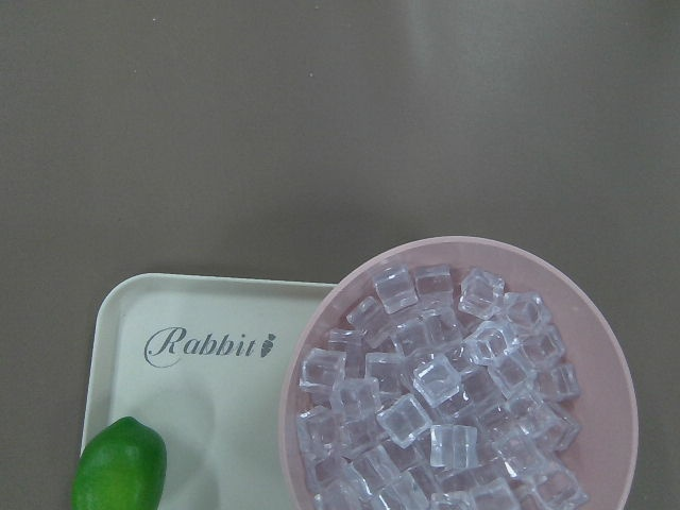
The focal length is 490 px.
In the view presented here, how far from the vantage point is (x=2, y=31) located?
0.357 meters

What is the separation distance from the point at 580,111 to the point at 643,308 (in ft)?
0.558

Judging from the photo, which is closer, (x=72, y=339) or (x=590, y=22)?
(x=72, y=339)

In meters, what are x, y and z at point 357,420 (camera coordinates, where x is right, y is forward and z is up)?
(0.010, 0.291, -0.096)

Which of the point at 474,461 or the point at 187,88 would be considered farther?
the point at 187,88

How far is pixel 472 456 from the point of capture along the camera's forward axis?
29.5 cm

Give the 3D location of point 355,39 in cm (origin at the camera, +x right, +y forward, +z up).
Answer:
(1.2, 39.5, 17.4)

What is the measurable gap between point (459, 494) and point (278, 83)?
0.312 meters

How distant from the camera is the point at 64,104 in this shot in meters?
0.356

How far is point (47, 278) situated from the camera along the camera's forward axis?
33.7 centimetres

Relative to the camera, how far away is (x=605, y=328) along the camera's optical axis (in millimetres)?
279

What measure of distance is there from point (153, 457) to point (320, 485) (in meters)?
0.102

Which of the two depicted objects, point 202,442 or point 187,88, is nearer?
point 202,442

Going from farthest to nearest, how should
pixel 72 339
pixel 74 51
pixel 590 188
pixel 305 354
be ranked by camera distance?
pixel 590 188 > pixel 74 51 > pixel 72 339 > pixel 305 354

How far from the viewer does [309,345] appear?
27.9cm

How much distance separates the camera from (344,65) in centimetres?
39.1

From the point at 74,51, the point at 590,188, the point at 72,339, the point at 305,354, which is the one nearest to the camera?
the point at 305,354

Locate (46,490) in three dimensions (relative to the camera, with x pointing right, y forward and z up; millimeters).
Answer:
(-191, 318, -151)

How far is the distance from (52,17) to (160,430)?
0.310 m

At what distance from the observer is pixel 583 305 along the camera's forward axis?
0.928 feet

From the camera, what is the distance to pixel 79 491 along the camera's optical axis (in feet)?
0.912

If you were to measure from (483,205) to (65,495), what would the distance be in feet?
1.176

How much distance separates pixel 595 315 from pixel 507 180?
0.492 feet
